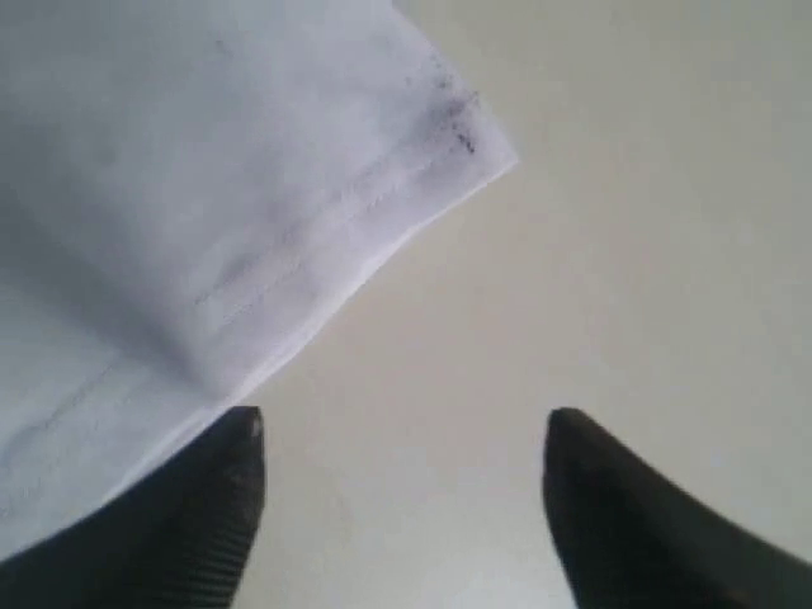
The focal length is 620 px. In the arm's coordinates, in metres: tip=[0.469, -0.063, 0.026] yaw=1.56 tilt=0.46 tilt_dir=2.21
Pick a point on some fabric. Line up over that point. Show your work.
Fabric: at (218, 164)
Spot straight below the gripper: (328, 383)
Error right in the image ≈ -0.028 m
Error up in the image ≈ 0.056 m
Image right, in the arm's axes = (cos(yaw), sin(yaw)) = (cos(1.56), sin(1.56)) = (0.011, 1.000)
Image up, in the arm's axes = (-sin(yaw), cos(yaw)) = (-1.000, 0.011)
Move = error right × image right + error up × image up = -0.028 × (0.011, 1.000) + 0.056 × (-1.000, 0.011) = (-0.056, -0.027) m
Goal = tip + move = (0.469, -0.063) + (-0.056, -0.027) = (0.413, -0.090) m
Length of the move = √((-0.056)² + (-0.027)²) = 0.062 m
Lined up before the move (within 0.02 m)? 0.062 ≥ 0.02, so no
